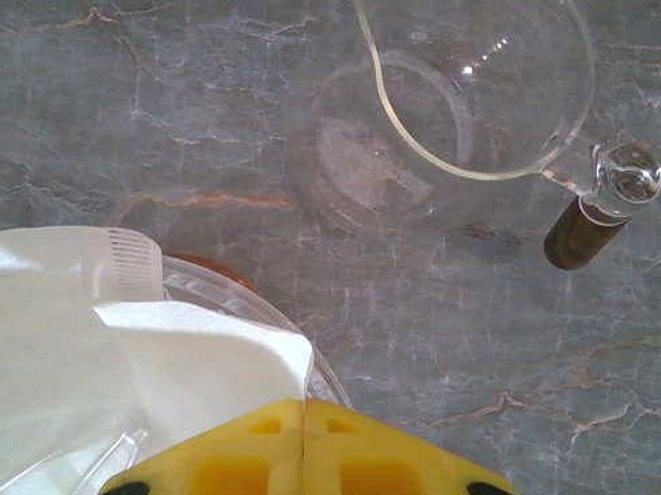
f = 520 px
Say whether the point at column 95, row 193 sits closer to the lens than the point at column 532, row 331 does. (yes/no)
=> yes
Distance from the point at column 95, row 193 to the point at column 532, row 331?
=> 23.9cm
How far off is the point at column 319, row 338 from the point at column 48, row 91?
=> 18.1cm
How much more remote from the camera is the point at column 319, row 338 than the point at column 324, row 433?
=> 19.0cm
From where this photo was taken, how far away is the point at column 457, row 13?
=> 28.1cm
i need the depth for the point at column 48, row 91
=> 24.4cm
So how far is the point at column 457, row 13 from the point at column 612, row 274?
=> 16.8cm
